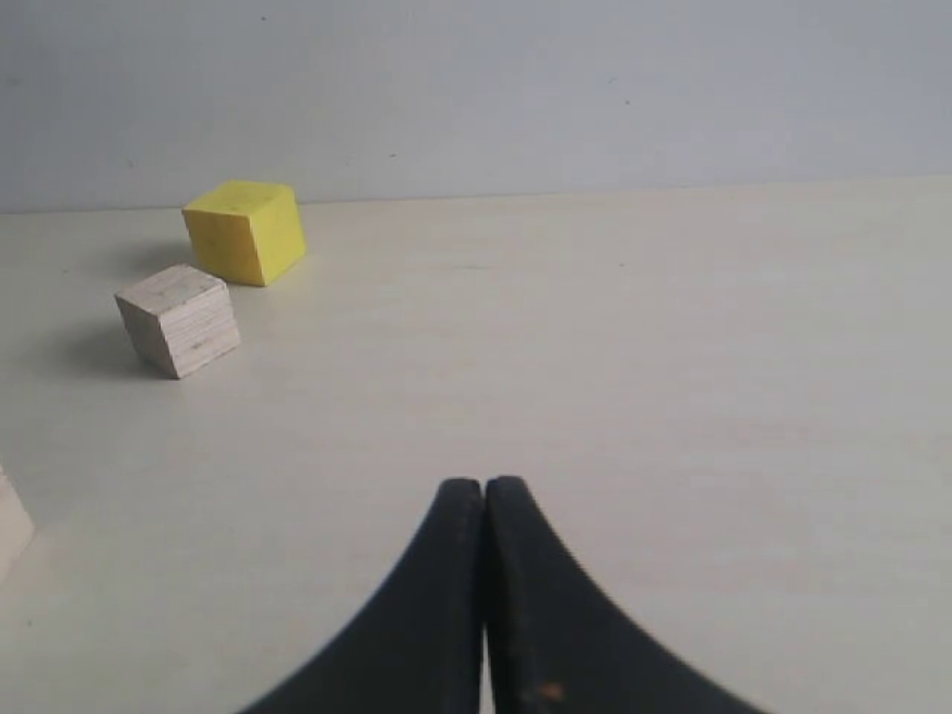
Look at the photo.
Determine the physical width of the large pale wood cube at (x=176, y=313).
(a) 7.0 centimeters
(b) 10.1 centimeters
(a) 7.0 centimeters
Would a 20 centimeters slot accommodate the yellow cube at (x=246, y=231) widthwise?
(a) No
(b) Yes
(b) Yes
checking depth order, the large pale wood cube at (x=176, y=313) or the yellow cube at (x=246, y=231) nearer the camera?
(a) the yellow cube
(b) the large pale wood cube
(b) the large pale wood cube
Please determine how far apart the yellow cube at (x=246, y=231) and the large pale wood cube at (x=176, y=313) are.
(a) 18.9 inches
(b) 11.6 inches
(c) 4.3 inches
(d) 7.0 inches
(c) 4.3 inches
